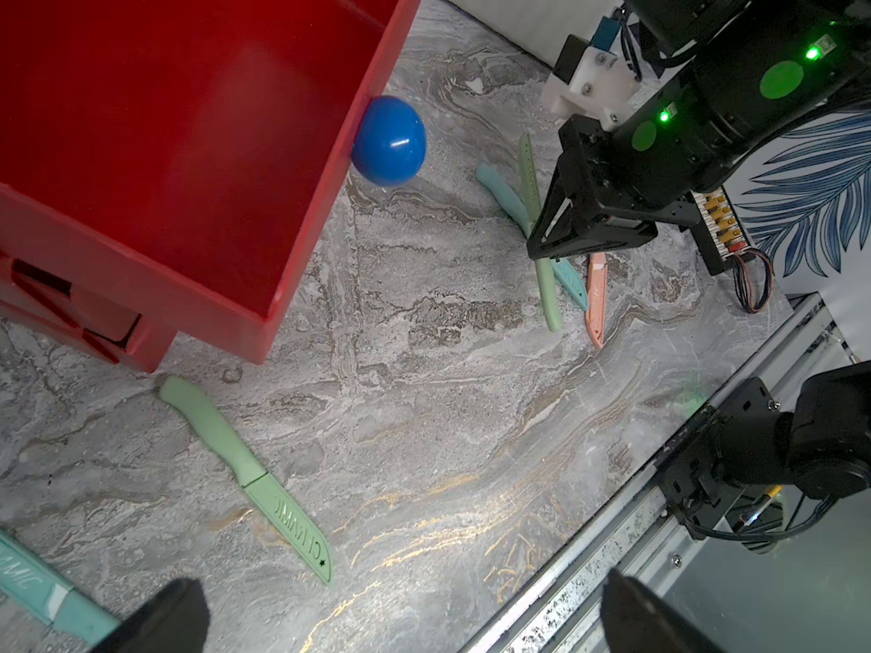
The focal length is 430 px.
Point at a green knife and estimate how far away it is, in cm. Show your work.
Position in the image: (184, 396)
Opposite edges: (167, 379), (331, 564)
Apparent size = √((331 - 167)² + (564 - 379)²) = 247 px
Real size ≈ 16.3 cm
Depth = focal length × real size / apparent size = 430 × 16.3 / 247 = 28.4 cm
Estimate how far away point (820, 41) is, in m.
0.190
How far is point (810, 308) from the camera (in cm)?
56.9
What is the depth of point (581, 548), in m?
0.371
